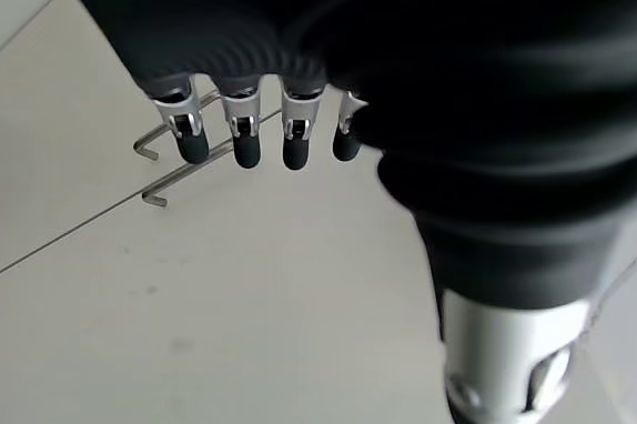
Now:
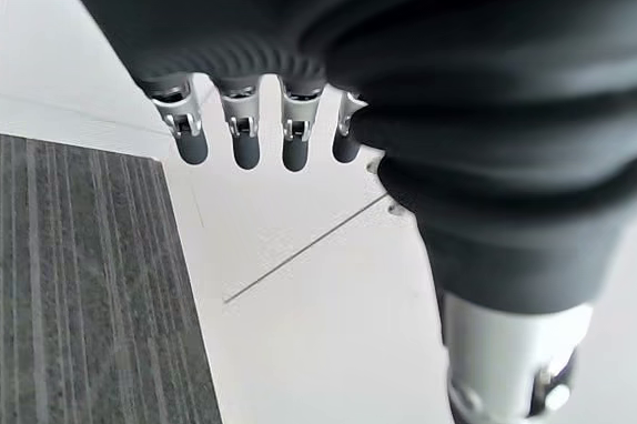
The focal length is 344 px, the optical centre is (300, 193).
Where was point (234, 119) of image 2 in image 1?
on the gripper
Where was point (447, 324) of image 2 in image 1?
on the gripper
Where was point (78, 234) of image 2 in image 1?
out of view
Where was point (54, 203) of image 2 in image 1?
out of view
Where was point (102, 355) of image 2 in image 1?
out of view
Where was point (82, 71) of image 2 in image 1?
out of view
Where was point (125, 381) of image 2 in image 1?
out of view
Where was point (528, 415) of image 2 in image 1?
on the gripper
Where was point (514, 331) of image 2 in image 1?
on the gripper
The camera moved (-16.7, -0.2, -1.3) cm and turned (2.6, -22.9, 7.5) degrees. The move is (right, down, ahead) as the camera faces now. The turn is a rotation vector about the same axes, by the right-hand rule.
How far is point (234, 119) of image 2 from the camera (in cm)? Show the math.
Match in image 1: it moves with the camera, so can't triangulate
Depth by eye ≈ 16.3 cm
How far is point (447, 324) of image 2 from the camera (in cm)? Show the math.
Match in image 1: it moves with the camera, so can't triangulate
Depth by eye ≈ 7.8 cm
